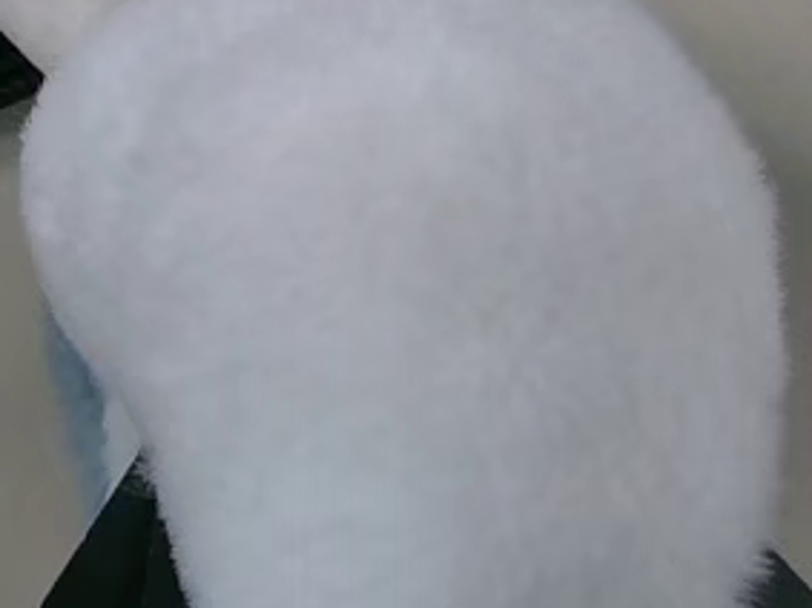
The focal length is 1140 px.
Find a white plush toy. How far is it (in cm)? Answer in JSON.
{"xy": [420, 428], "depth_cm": 5.7}
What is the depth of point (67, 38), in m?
0.09
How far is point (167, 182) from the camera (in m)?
0.07
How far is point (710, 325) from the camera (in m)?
0.06
